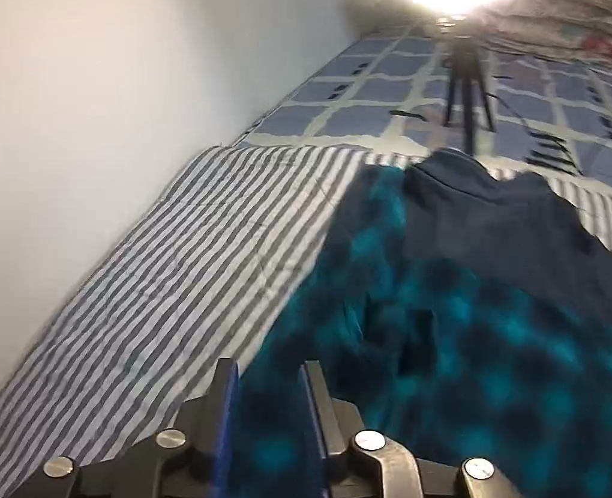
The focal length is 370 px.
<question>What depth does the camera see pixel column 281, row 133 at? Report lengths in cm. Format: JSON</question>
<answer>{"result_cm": 66.6}</answer>
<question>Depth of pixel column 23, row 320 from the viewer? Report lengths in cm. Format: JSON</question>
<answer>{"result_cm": 43.1}</answer>
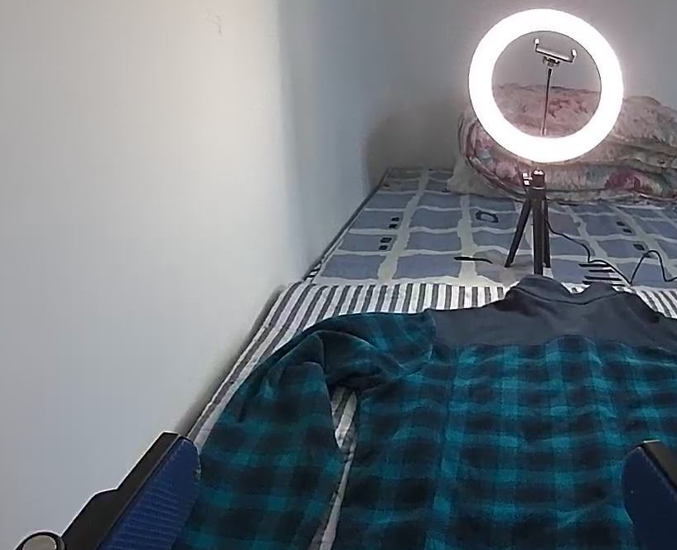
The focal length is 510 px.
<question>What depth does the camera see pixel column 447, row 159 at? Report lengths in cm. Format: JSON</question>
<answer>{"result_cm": 190.5}</answer>
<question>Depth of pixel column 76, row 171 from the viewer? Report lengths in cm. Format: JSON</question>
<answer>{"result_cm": 41.9}</answer>
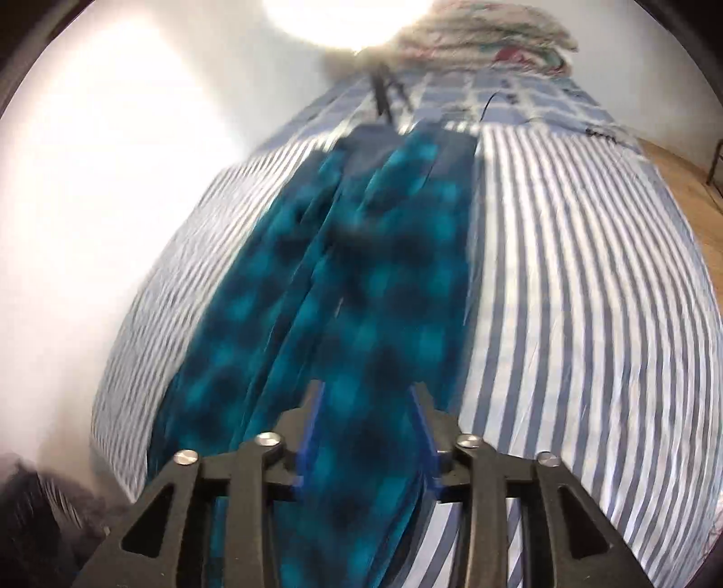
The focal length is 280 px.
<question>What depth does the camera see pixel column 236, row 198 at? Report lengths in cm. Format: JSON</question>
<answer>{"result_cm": 50.1}</answer>
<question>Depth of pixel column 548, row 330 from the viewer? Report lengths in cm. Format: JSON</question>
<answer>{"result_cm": 20.1}</answer>
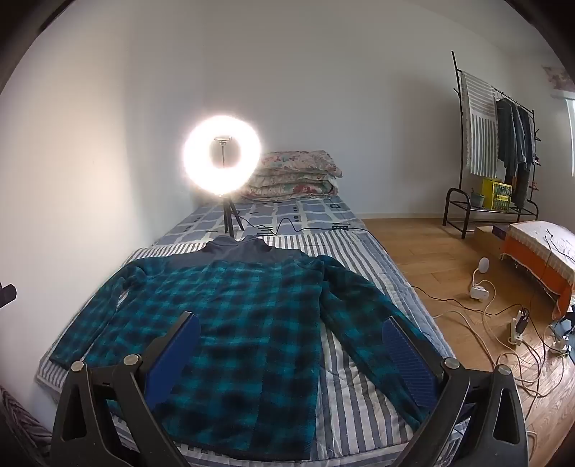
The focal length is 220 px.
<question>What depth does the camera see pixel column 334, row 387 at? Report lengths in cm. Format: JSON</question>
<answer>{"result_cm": 28.1}</answer>
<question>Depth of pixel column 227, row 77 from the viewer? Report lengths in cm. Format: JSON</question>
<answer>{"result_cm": 149.8}</answer>
